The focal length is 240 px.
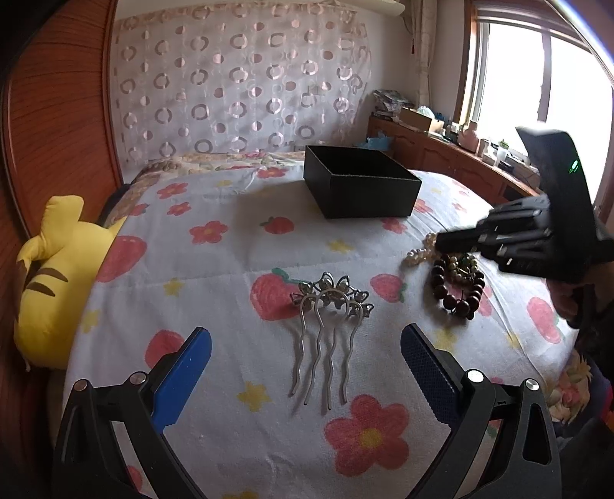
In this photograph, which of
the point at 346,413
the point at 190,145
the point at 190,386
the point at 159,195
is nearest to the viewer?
the point at 190,386

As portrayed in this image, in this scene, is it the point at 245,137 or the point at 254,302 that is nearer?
the point at 254,302

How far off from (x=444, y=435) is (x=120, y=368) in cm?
22.5

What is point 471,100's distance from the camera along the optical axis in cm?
130.3

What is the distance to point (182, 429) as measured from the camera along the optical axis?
3.87 inches

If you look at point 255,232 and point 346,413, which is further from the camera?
point 255,232

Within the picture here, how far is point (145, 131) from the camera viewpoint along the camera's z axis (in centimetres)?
142.6

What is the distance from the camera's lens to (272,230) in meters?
0.251

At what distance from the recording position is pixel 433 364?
2.92 inches

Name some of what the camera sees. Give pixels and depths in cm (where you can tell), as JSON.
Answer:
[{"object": "wooden headboard", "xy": [57, 114]}, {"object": "cluttered wooden sideboard", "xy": [441, 150], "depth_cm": 134.9}, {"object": "pearl strand", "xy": [416, 255]}, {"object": "dark wooden bead bracelet", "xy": [456, 295]}, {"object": "yellow striped plush toy", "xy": [53, 276]}, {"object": "flowered bedspread", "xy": [230, 261], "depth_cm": 21.0}]

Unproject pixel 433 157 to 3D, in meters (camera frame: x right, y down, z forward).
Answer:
(0.930, -0.763, 1.434)

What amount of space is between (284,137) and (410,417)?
220.2 cm

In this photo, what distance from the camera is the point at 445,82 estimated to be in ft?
4.519

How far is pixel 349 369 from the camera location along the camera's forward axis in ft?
0.466

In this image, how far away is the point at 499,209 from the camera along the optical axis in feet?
0.565

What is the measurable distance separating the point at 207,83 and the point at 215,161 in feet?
3.109

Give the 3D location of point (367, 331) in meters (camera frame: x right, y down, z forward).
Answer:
(0.044, 0.052, 0.165)

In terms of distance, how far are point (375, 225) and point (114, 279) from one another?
0.976ft
